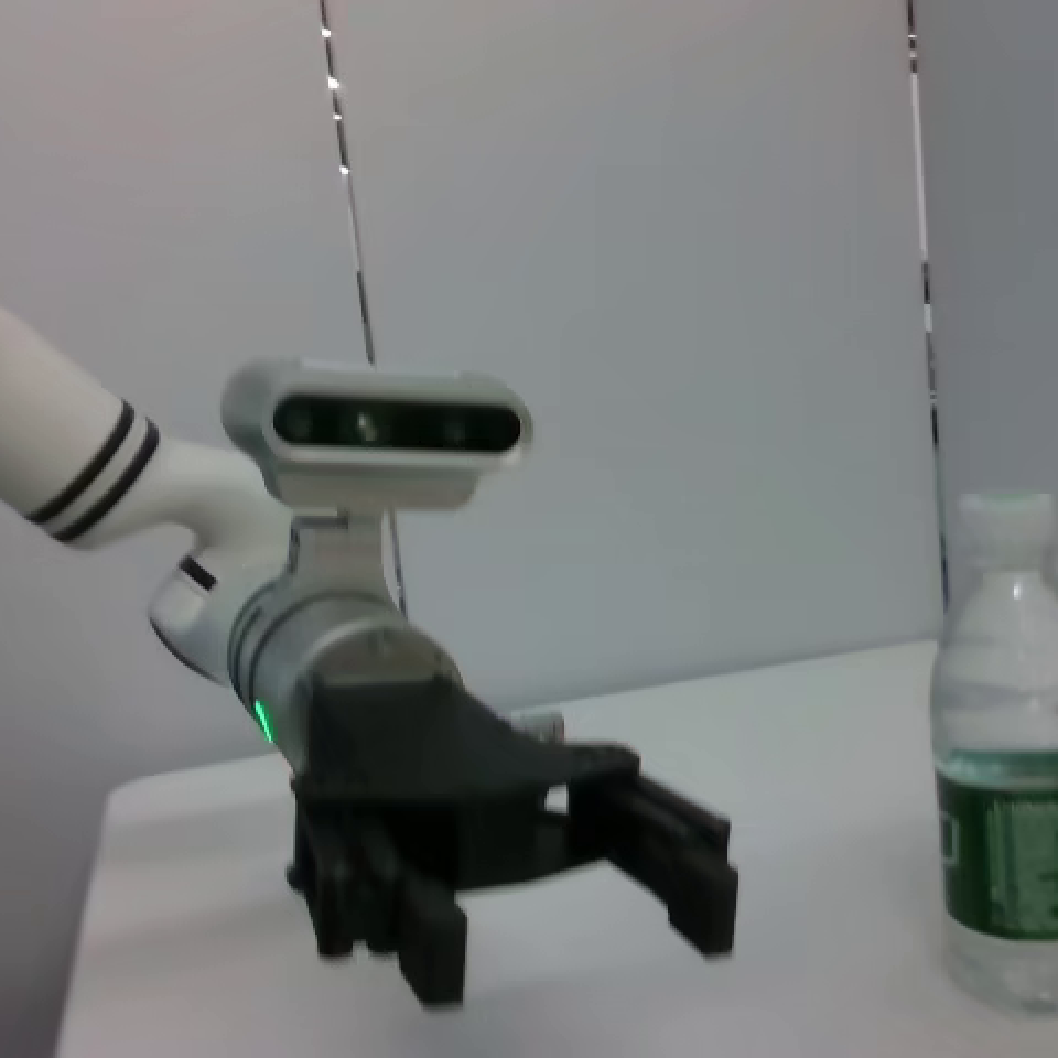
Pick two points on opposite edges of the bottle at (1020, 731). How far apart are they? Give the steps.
Physical size ≈ 18.1 cm
Edge pixels: (1012, 493), (1031, 1013)
Size in the image = √((1031 - 1012)² + (1013 - 493)²) = 520 px
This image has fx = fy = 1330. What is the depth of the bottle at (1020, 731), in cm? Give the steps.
Depth = focal length · physical size / size in the image = 1330 · 18.1 / 520 = 46.3 cm
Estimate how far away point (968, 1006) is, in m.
0.48
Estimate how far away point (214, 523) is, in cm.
53.6
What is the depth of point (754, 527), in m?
0.95
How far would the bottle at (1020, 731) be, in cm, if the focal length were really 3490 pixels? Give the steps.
Depth = focal length · physical size / size in the image = 3490 · 18.1 / 520 = 121.5 cm
